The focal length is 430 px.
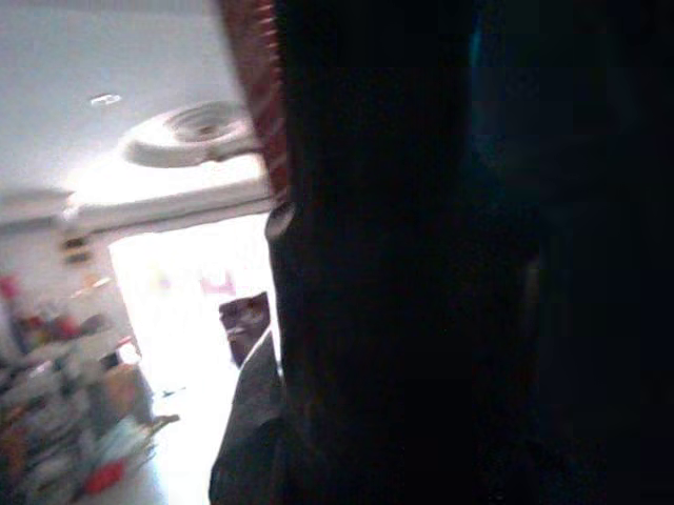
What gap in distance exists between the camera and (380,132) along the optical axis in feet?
0.203

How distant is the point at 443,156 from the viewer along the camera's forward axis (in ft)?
0.208

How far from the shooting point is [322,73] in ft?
0.202

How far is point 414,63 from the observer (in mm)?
60

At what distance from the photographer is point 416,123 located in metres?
0.062

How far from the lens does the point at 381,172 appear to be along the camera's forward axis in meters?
0.063

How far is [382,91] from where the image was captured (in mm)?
61

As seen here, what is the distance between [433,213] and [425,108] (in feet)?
0.049

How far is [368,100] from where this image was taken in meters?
0.061

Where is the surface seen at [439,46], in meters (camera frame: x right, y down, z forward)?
(0.014, -0.029, 0.060)

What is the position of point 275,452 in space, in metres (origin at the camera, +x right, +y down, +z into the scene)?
(-0.009, 0.029, 0.062)

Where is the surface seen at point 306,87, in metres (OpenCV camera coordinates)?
(-0.005, -0.024, 0.063)

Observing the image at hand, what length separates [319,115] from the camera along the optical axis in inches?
2.48

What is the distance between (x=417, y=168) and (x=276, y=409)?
1.64 inches
